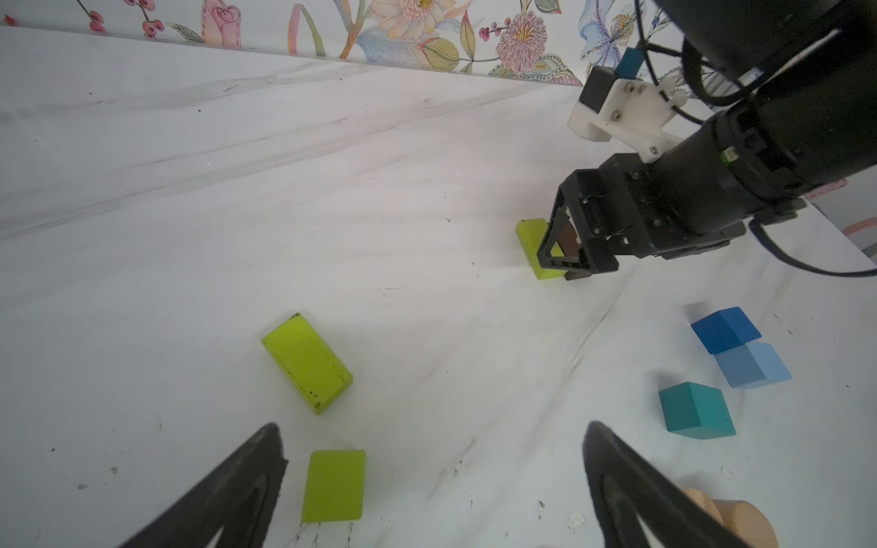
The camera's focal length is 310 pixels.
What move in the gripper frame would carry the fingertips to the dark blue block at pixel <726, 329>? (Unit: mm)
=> In the gripper's own frame, the offset from the fingertips to the dark blue block at pixel <726, 329> is 269mm right, 87mm down and 162mm forward.
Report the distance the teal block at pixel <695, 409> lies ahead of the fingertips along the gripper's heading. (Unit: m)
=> 0.096m in the pointing direction.
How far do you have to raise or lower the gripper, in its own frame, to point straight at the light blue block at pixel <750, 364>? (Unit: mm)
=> The up/down offset of the light blue block at pixel <750, 364> from the tool axis, in the gripper's own frame, is 103mm down.
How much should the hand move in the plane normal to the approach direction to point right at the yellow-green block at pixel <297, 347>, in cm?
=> To center the yellow-green block at pixel <297, 347> on the tool axis, the gripper moves 9.2cm left and 5.3cm down.
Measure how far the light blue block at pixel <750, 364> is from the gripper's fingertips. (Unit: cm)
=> About 32.6cm.
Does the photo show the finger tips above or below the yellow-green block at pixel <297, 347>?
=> In the photo, the finger tips are below the yellow-green block at pixel <297, 347>.
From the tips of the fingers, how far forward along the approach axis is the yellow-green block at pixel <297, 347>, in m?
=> Approximately 0.105m.
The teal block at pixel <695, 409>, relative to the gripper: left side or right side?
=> Right.
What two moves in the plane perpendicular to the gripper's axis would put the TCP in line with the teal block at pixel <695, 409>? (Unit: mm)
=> In the end effector's frame, pointing the fingers straight at the teal block at pixel <695, 409> calls for a shift of 197mm right and 105mm down.
